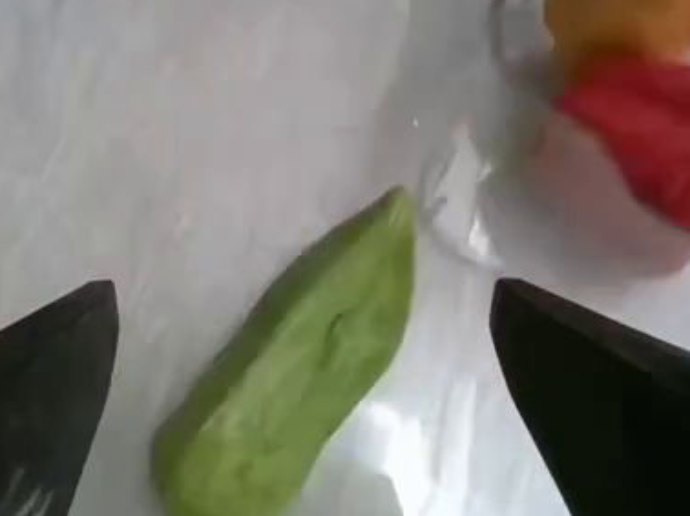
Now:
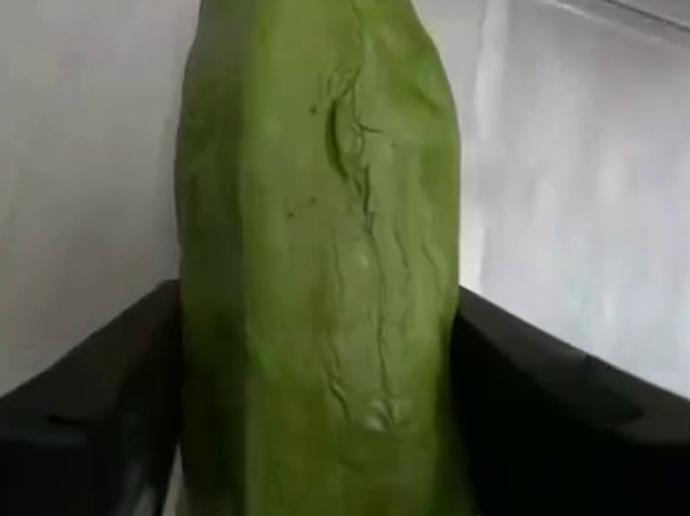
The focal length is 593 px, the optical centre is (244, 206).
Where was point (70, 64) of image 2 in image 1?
[196, 283]
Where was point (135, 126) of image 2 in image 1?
[236, 328]
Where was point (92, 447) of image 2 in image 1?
on the gripper
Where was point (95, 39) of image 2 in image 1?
[213, 267]
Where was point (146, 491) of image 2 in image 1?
on the gripper
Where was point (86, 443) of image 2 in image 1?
on the gripper
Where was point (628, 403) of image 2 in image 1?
on the gripper
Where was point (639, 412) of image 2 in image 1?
on the gripper
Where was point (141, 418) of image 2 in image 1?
on the gripper
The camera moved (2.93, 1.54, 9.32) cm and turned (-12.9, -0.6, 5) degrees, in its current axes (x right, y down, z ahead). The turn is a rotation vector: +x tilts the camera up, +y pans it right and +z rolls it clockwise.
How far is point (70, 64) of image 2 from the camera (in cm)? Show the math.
Same point in image 1: (196, 283)
Lens distortion: small
Corrected for the turn = (196, 283) rotated by (12.9, 0.6, -5) degrees = (203, 153)
Shift in x = 203 − 70 = 133 px
Pixels from centre = 203 − 244 = -41 px
Depth = (focal length × move right − pixels from centre × move ahead) / shift = (593 × 2.93 − (-41) × 9.32) / 133 = (1737.49 − (-382.12)) / 133 = 2119.61 / 133 = 15.9 cm
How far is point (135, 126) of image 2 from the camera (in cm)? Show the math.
Same point in image 1: (236, 328)
Lens distortion: small
Corrected for the turn = (236, 328) rotated by (12.9, 0.6, -5) degrees = (247, 193)
Shift in x = 247 − 135 = 112 px
Pixels from centre = 247 − 244 = 3 px
Depth = (focal length × move right − pixels from centre × move ahead) / shift = (593 × 2.93 − 3 × 9.32) / 112 = (1737.49 − 27.96) / 112 = 1709.53 / 112 = 15.3 cm
